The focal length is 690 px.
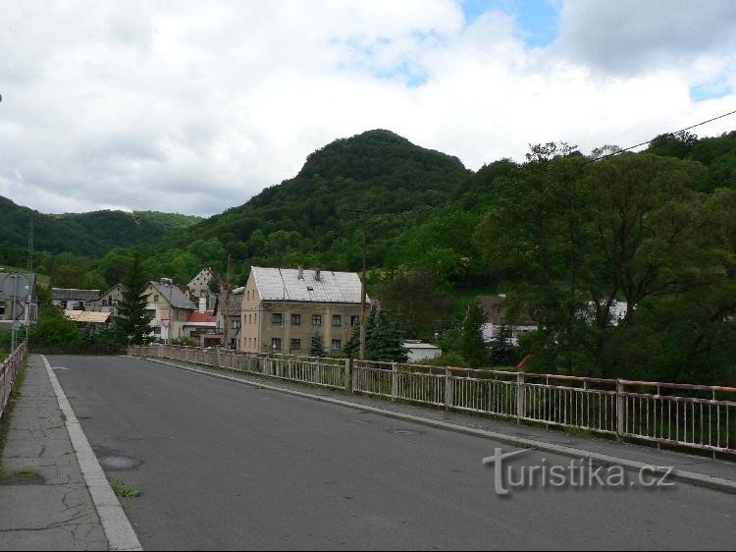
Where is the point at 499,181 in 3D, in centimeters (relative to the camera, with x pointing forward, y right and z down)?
(2919, 560, -401)

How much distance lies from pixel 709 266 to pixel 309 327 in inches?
1966

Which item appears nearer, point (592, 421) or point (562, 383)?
point (592, 421)

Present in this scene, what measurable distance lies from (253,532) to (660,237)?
25.5m

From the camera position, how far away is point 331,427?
12.9 m

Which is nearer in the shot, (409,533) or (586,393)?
(409,533)

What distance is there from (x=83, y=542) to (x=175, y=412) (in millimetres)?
9920

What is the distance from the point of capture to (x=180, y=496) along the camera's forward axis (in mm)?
7074

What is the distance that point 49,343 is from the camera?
65312 mm

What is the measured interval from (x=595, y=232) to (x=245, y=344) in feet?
172

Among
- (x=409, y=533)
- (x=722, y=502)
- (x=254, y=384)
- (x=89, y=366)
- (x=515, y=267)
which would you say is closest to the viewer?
(x=409, y=533)

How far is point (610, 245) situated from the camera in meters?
30.5

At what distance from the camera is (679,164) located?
2852cm

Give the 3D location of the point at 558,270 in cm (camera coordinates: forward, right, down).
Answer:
(2925, 811, -23)

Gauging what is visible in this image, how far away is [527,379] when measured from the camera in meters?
26.4

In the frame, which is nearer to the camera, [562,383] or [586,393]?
[586,393]

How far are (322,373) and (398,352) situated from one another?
22.7 metres

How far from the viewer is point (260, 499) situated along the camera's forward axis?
689 centimetres

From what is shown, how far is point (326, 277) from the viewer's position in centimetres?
7650

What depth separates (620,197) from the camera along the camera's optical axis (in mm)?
29672

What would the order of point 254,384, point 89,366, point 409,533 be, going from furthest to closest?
point 89,366
point 254,384
point 409,533

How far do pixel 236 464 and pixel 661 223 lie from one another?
76.3 ft

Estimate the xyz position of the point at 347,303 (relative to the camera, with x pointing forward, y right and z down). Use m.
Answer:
(74.44, -2.17, 2.92)
